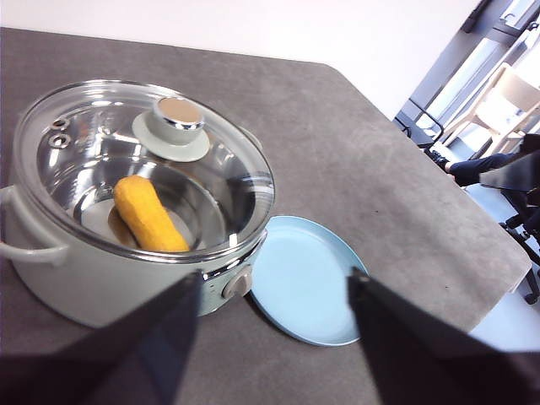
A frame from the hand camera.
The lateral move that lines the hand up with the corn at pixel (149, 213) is 126 mm to the left.
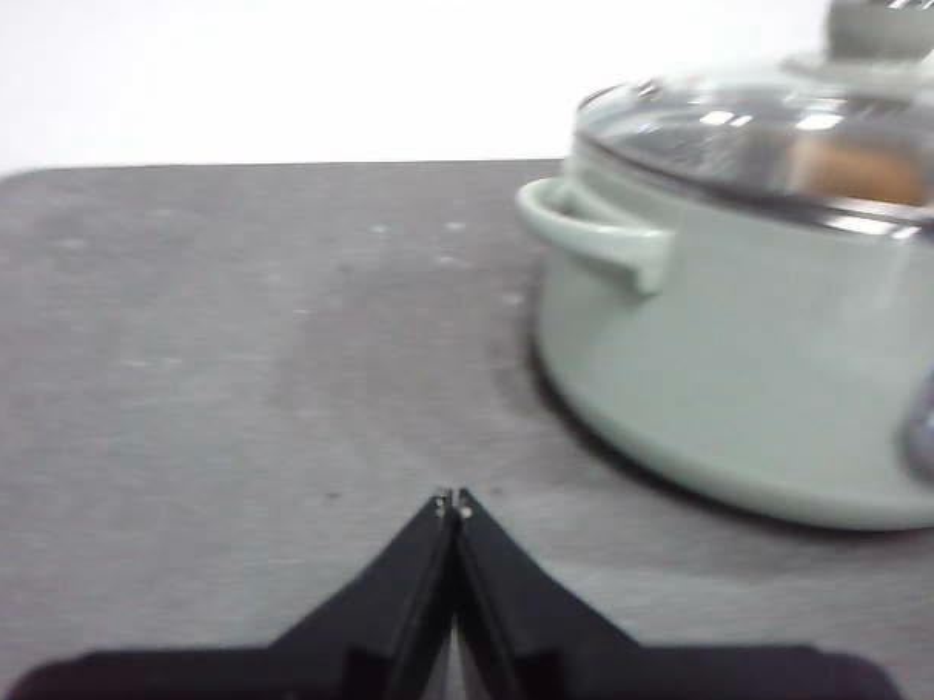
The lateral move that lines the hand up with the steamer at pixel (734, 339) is 100 mm to the right.
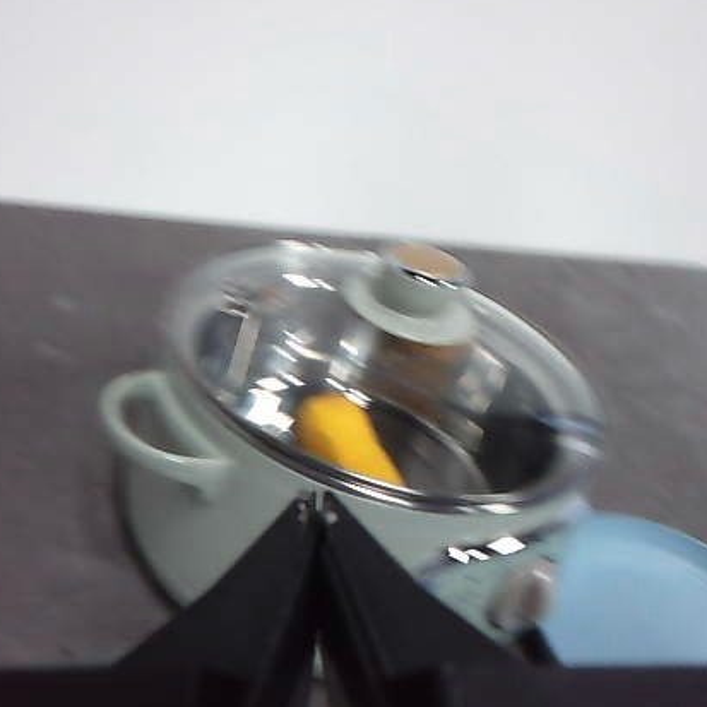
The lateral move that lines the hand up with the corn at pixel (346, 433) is 17 mm to the right.
